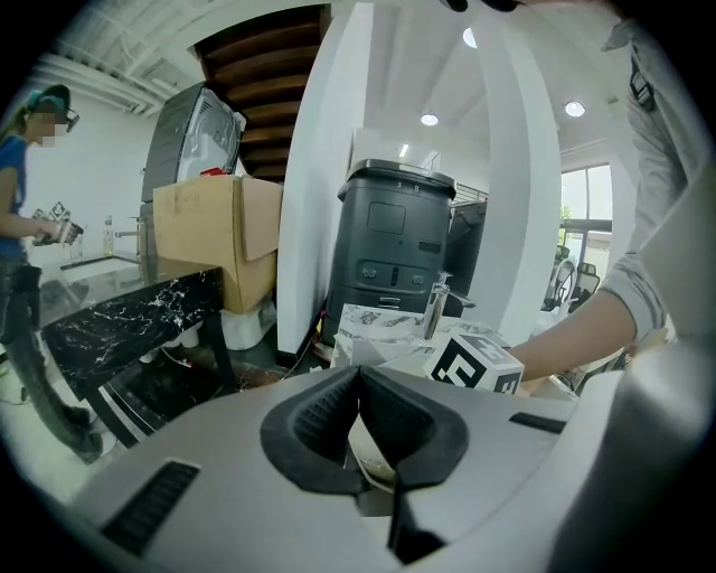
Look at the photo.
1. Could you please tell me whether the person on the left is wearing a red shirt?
No, the person on the left is wearing a blue shirt.
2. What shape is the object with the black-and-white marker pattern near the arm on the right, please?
It is shaped like a cube with trimmed corners.
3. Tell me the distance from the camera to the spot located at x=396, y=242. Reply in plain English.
The distance from the camera to the spot located at x=396, y=242 is 0.750 m.
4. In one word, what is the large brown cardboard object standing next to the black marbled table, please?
Box
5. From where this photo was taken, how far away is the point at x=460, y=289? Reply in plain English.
The point at x=460, y=289 appears at a camera distance of 0.951 m.
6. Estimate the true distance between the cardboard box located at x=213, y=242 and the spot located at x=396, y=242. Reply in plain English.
The distance from the cardboard box located at x=213, y=242 to the spot located at x=396, y=242 is 0.720 m.
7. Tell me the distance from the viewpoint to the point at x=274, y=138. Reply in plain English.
The estimated depth of the point at x=274, y=138 from the camera is 1.525 m.
